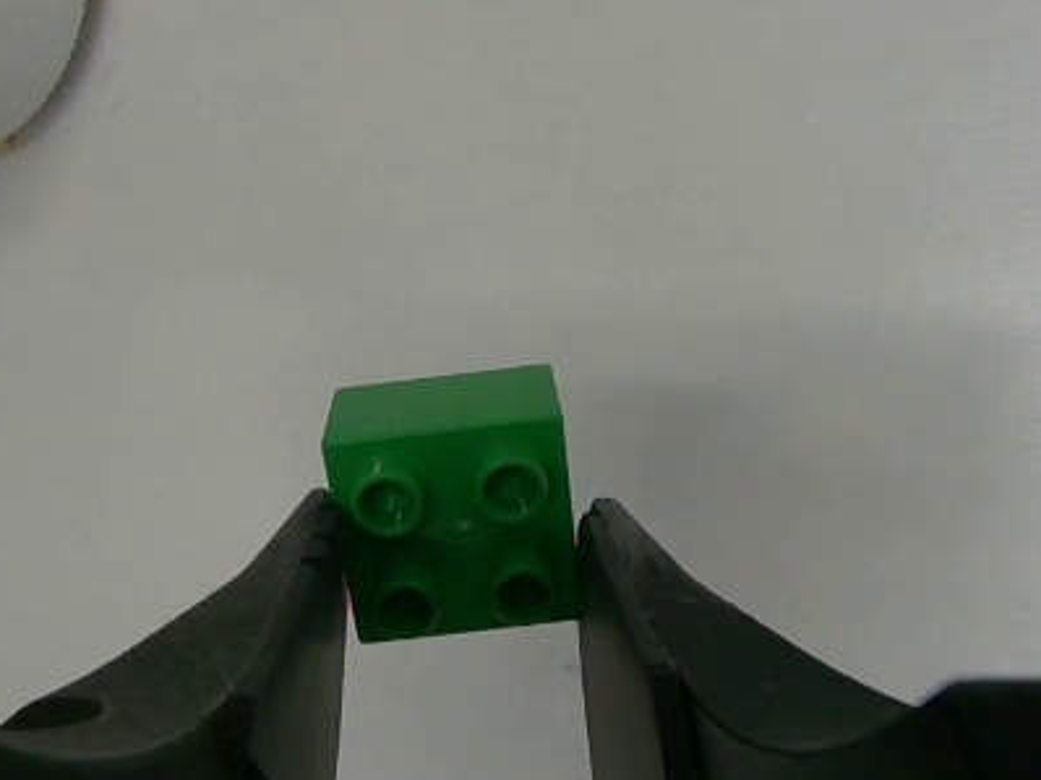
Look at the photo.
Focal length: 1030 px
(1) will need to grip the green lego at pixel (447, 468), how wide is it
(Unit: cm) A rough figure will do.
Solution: That'd be about 3 cm.
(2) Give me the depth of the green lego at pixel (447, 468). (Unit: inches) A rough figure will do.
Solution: Approximately 5 in.
